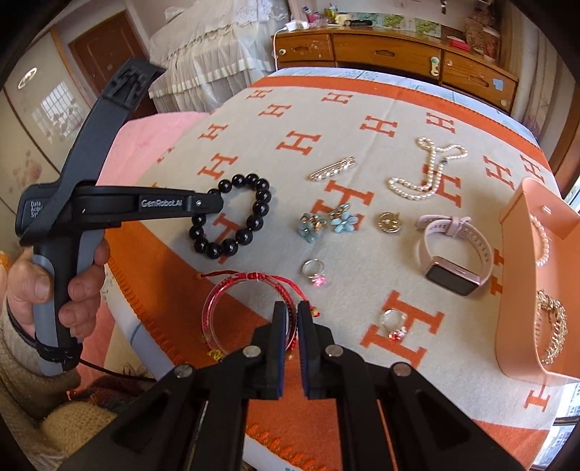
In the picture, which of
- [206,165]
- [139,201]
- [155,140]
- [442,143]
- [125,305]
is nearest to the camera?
[139,201]

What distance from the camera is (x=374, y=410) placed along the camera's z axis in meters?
0.044

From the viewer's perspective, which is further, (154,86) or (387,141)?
(154,86)

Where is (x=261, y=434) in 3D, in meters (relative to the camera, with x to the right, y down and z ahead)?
(-0.020, 0.127, 0.111)

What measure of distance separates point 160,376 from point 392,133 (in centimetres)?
36.4

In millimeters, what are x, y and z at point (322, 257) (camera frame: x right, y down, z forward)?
(25, 6, 171)

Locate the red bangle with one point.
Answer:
(250,311)

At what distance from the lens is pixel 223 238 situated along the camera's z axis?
202 millimetres

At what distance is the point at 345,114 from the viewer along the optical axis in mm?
270

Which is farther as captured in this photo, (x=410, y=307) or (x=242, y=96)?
(x=242, y=96)

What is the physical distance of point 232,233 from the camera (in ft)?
0.664

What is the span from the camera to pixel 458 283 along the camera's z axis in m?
0.122

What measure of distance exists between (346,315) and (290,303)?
43 millimetres

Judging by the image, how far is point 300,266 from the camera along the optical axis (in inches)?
6.75

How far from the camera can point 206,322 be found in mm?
141

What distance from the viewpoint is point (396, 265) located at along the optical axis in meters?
0.154

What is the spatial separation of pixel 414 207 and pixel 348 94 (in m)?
0.264

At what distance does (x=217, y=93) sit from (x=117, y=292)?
1.521 metres
